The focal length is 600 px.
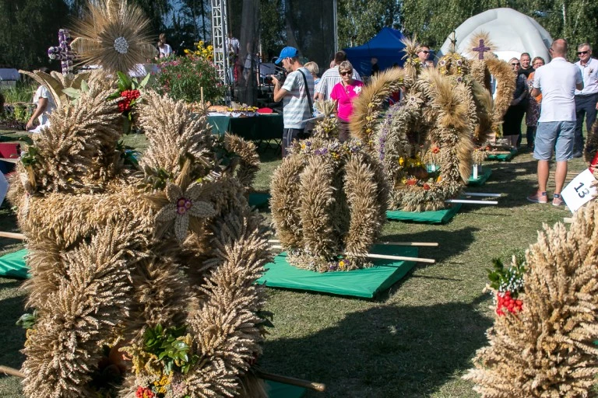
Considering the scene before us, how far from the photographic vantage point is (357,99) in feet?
22.9

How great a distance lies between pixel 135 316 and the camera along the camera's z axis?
279 cm

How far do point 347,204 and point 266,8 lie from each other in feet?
101

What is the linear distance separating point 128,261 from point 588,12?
2846cm

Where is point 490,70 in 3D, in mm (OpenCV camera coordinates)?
(3620, -2431, 11266)

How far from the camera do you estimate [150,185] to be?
2811 millimetres

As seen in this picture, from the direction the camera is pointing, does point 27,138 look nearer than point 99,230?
No

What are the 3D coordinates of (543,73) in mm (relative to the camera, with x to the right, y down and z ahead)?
(3035, -1563, 7426)

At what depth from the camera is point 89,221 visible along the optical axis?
2.76 m

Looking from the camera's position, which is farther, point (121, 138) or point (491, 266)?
point (491, 266)

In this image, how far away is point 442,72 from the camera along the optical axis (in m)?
8.93

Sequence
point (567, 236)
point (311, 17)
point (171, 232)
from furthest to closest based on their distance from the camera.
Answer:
point (311, 17) → point (171, 232) → point (567, 236)

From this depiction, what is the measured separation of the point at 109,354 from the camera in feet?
10.4

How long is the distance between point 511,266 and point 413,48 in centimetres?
580

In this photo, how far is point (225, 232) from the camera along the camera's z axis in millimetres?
2922

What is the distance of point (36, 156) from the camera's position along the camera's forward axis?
3.02m

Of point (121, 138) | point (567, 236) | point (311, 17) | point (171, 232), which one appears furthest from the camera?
point (311, 17)

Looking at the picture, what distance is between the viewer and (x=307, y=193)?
511cm

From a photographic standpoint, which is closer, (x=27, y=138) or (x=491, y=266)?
(x=27, y=138)

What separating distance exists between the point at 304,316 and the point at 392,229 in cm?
263

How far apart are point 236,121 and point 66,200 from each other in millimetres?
8552

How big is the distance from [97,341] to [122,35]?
1.86 metres

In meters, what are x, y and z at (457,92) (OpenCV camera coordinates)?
(1.99, -1.34, 7.52)
